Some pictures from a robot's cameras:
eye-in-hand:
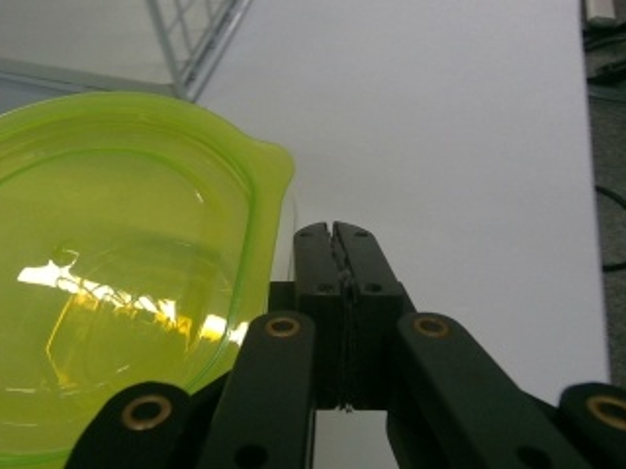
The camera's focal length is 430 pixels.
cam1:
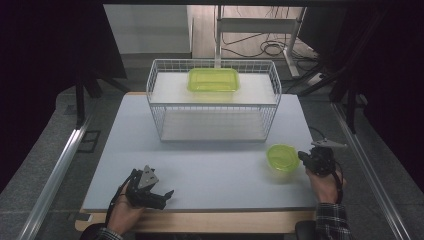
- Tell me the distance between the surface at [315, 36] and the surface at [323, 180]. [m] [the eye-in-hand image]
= 0.099
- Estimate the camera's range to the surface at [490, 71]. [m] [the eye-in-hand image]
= 0.228
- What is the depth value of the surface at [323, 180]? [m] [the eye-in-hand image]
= 0.192
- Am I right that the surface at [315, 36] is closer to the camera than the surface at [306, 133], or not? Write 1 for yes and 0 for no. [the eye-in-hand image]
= 0
